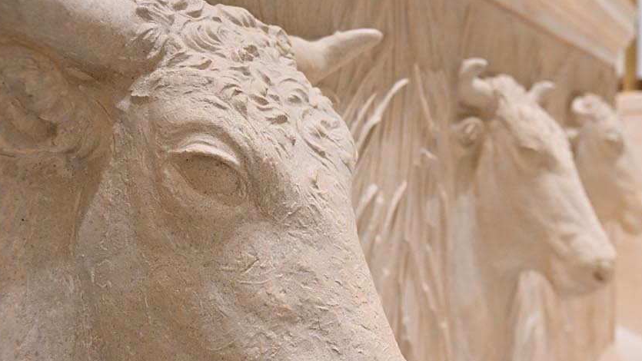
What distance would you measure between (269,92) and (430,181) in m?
0.68

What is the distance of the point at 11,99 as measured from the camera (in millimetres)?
577

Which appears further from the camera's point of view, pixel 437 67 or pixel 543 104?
pixel 543 104

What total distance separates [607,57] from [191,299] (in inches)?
84.6

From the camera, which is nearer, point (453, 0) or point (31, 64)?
point (31, 64)

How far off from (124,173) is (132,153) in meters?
0.02

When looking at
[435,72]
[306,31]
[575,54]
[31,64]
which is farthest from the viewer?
[575,54]

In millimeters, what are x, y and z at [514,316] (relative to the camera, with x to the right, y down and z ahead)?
(479, 336, 1572)

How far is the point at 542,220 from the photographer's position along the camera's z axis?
4.27ft

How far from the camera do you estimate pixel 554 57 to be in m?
1.81

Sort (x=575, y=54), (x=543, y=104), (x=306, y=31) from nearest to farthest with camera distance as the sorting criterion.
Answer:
1. (x=306, y=31)
2. (x=543, y=104)
3. (x=575, y=54)

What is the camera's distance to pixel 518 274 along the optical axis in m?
1.46

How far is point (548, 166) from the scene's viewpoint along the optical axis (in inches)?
51.0

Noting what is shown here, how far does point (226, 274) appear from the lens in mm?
586

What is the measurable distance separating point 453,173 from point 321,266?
0.80 metres

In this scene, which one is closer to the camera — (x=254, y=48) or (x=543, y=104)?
(x=254, y=48)

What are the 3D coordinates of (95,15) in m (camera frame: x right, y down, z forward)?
(-0.18, -0.13, 0.58)

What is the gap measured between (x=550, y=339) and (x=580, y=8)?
99 cm

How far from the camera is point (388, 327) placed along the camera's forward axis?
1.99 ft

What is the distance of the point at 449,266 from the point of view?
4.34ft

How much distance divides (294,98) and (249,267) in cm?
16

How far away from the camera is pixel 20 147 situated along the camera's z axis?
23.1 inches

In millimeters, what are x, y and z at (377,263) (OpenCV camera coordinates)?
(92, 132, 1049)
